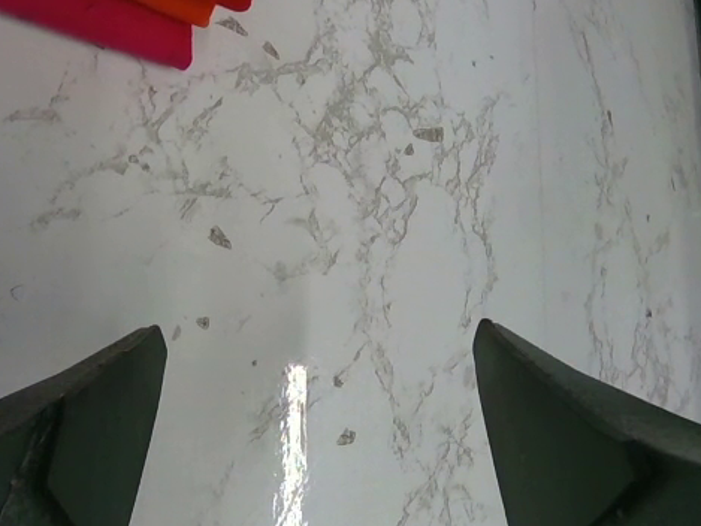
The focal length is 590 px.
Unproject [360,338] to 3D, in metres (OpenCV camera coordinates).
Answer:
(0.005, 0.035, 0.270)

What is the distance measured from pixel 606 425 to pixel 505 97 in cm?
32.8

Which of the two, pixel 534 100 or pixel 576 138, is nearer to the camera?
pixel 534 100

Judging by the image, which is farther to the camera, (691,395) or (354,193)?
(691,395)

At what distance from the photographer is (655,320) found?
0.50 meters

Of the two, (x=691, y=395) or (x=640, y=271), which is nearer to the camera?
(x=640, y=271)

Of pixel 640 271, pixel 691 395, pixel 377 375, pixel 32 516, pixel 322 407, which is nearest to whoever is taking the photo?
pixel 32 516

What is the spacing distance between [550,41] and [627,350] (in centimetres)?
23.9

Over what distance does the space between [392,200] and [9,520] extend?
0.24 m

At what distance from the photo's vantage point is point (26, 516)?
7.8 centimetres

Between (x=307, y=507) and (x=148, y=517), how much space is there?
0.07 meters

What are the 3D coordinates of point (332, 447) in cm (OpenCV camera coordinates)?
(-0.8, 7.9, 25.1)

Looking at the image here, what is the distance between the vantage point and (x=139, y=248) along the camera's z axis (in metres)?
0.20

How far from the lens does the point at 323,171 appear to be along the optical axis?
26.7 centimetres

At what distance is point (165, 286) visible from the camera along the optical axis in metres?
0.21

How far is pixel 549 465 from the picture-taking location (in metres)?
0.10

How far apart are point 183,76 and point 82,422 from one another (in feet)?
0.53

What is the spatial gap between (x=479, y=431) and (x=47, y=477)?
0.880ft

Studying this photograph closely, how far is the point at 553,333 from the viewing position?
1.259ft

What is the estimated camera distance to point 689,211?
0.58 meters

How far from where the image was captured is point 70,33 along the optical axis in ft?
0.63

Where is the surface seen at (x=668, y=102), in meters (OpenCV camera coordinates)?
(0.311, -0.157, 0.584)

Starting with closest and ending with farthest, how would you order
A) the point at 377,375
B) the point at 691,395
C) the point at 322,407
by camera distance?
the point at 322,407 < the point at 377,375 < the point at 691,395
